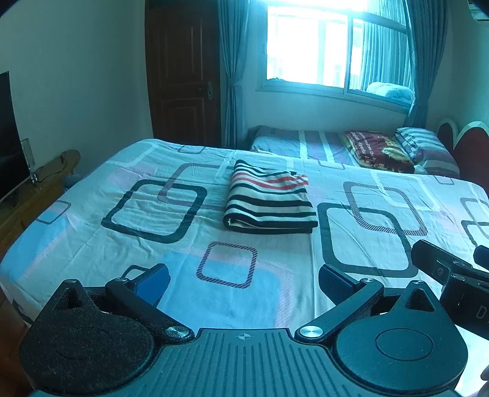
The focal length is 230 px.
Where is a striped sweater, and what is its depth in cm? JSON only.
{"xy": [267, 202], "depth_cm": 51.9}
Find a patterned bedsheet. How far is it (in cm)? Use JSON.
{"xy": [152, 205], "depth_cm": 52.7}
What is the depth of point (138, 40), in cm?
163.8
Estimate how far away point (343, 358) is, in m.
0.05
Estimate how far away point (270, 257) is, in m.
0.42
